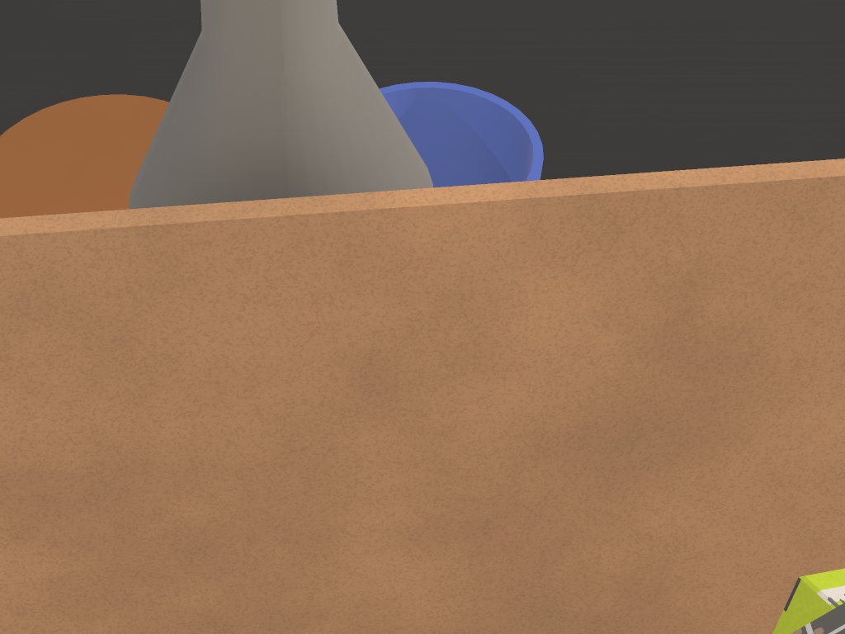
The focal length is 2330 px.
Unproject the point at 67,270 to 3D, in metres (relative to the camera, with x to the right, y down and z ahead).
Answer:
(-0.081, -0.011, 0.527)

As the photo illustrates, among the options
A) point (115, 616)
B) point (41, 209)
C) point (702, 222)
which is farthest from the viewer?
point (41, 209)

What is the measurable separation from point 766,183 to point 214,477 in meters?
0.16

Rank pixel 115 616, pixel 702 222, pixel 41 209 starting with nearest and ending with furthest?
pixel 702 222, pixel 115 616, pixel 41 209

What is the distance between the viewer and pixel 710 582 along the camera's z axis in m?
0.63

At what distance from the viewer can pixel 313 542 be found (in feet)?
1.97

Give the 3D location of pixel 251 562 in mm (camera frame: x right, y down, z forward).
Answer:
(-44, 64, 603)

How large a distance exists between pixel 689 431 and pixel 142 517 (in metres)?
0.14

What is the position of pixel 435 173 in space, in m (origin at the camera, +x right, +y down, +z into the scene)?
(0.004, -0.046, 0.748)

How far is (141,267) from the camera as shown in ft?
1.74

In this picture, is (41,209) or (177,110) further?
(41,209)

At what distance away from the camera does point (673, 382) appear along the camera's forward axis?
1.876ft

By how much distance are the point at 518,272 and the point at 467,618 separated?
12.6 centimetres

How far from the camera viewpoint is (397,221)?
1.728 feet

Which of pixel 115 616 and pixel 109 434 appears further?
pixel 115 616

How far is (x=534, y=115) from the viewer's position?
116.1 centimetres

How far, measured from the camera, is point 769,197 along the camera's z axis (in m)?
0.53

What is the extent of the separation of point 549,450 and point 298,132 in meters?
0.11

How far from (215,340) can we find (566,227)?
0.09m

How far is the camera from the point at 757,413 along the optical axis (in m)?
0.58

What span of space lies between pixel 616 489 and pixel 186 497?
110 mm

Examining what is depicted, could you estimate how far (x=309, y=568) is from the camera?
606 mm

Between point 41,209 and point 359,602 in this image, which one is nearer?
point 359,602
